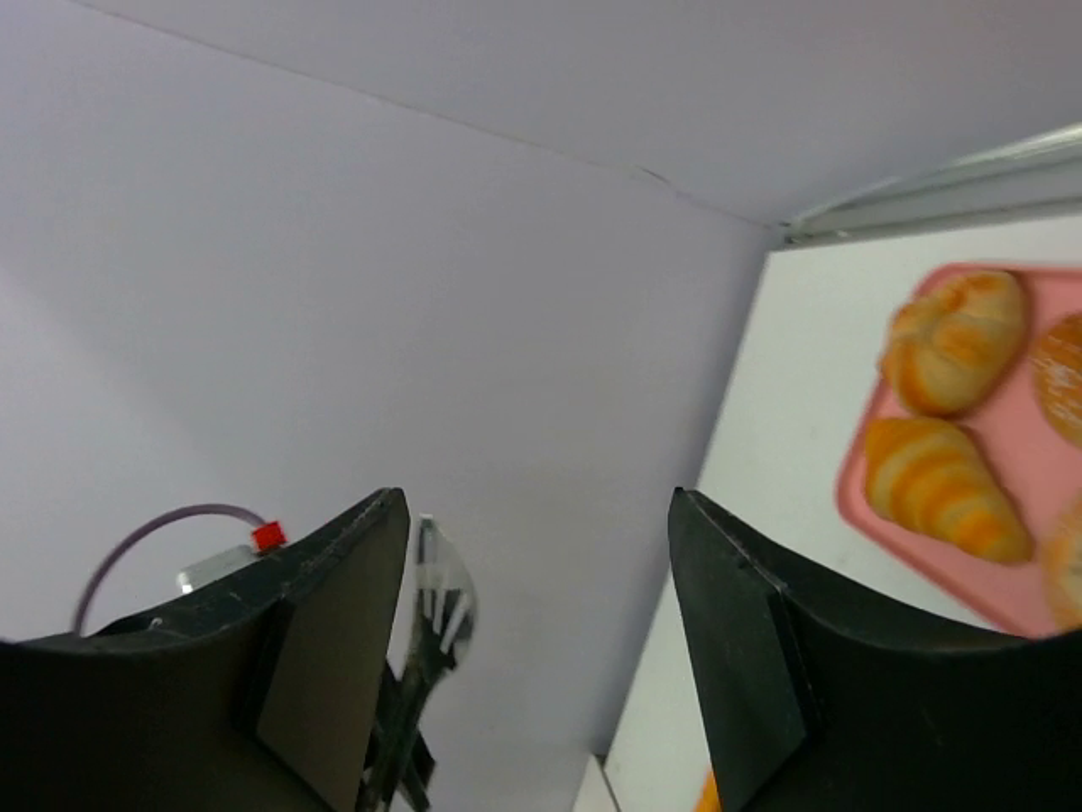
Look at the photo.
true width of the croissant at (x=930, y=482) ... 0.068 m
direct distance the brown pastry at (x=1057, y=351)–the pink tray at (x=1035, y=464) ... 0.082 m
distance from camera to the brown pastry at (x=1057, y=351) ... 0.362 m
